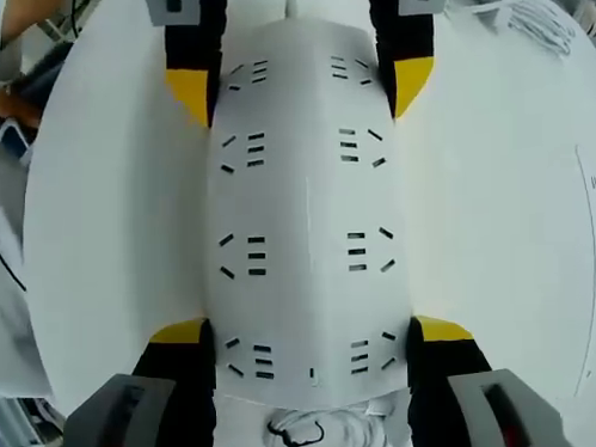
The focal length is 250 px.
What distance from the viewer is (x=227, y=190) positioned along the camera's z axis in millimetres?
107

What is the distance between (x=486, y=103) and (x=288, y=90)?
5.98 inches

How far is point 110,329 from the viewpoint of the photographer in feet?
0.42

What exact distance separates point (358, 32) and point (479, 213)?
0.441 ft

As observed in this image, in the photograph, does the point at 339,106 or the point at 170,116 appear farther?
the point at 170,116

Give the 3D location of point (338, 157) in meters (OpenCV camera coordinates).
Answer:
(0.017, -0.027, 0.101)

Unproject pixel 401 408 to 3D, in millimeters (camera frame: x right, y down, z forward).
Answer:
(56, 103, 103)

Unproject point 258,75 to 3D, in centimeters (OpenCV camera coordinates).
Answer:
(-2.1, -7.4, 11.1)

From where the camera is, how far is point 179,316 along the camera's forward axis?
0.13 meters

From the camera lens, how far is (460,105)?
134 mm

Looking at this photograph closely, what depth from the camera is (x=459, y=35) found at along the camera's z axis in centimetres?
14.3

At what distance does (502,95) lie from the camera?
13.5 centimetres

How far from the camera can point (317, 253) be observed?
94mm

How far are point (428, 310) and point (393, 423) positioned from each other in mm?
71

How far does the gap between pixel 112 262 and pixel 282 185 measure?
12.8 cm

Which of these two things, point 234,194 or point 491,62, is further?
point 491,62

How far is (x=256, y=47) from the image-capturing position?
0.11m

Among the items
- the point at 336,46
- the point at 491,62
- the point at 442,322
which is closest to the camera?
the point at 442,322

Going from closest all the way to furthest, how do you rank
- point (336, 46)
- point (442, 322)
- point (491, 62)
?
1. point (442, 322)
2. point (336, 46)
3. point (491, 62)

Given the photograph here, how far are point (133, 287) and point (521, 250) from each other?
0.839ft

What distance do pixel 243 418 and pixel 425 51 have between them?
0.726 feet

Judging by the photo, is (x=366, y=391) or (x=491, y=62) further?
(x=491, y=62)

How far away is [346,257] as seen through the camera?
96 mm
